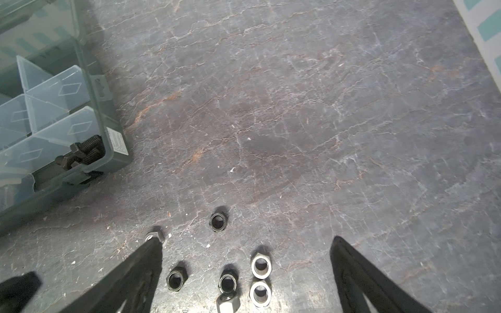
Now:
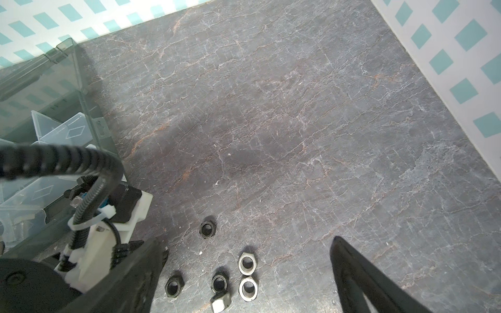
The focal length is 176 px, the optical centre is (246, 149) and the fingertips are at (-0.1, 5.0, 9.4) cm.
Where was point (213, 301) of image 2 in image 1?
[221, 302]
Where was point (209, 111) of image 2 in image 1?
[229, 84]
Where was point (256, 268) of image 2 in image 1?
[270, 272]
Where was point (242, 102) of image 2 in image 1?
[268, 79]
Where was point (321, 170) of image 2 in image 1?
[355, 172]
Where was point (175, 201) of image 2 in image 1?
[183, 184]
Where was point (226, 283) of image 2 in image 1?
[236, 284]
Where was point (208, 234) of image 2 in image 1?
[218, 227]
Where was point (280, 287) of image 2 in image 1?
[295, 295]
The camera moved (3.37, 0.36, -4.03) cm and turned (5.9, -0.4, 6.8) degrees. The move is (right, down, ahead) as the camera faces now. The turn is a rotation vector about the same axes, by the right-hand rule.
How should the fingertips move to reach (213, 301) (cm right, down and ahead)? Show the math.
Same point in image 1: (221, 302)
Lens distortion: small
Corrected for the turn = (221, 302) rotated by (-5.9, 0.4, -6.8) degrees = (241, 339)
Shift in y = 339 − 301 = 38 px
Pixels from centre = 339 − 149 = 190 px
Depth = (focal length × move down − pixels from centre × move ahead) ÷ shift = (176 × 0.36 − 190 × (-4.03)) ÷ 38 = (63.36 − (-765.7)) ÷ 38 = 829.06 ÷ 38 = 21.8 cm
Right of the camera ≈ -4.1 cm
Down from the camera ≈ 17.6 cm
From the fingertips = (right, down, depth) − fingertips = (-4.1, 17.6, 21.8) − (-0.1, 5.0, 9.4) = (-4.0, 12.6, 12.4) cm
Is that point where the fingertips would close? no
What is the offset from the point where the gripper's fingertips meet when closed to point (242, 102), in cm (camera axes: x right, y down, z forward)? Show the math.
Same point in image 1: (268, 79)
Lens distortion: small, but non-square pixels can throw off triangulation
Depth by eye ≈ 31.8 cm
Right of the camera ≈ -0.8 cm
Down from the camera ≈ -8.0 cm
From the fingertips = (right, down, depth) − fingertips = (-0.8, -8.0, 31.8) − (-0.1, 5.0, 9.4) = (-0.7, -13.0, 22.4) cm
Is that point where the fingertips would close? no
